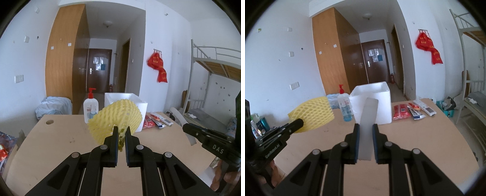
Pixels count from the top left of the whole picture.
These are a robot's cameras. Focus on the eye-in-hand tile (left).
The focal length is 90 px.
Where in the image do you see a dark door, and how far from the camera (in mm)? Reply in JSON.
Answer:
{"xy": [99, 71], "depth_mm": 3740}

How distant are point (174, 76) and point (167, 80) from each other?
0.288 meters

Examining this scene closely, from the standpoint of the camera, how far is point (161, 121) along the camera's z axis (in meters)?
0.560

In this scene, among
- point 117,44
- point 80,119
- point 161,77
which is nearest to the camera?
point 80,119

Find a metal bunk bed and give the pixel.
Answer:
(217,63)

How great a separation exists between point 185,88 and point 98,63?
3392mm

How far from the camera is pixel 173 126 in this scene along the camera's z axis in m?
0.518

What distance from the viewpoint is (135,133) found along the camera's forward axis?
1.457 feet

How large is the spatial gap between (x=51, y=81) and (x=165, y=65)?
2.273 metres

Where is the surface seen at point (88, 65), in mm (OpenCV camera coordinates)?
(-1368, -1662, 3529)

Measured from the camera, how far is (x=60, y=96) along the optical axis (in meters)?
1.462

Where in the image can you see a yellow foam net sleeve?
(117, 116)

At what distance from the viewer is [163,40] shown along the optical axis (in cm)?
143.4

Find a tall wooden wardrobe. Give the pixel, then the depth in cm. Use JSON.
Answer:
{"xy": [63, 60], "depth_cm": 125.0}

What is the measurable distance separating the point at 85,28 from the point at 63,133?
251.0cm

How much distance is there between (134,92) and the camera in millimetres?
1952

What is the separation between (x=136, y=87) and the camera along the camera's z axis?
1.861 metres

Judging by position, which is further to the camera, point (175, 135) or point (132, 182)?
point (175, 135)

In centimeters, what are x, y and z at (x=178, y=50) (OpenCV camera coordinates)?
(137.7, -129.2, 159.6)

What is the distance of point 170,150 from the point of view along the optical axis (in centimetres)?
32.9

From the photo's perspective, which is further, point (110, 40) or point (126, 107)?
point (110, 40)
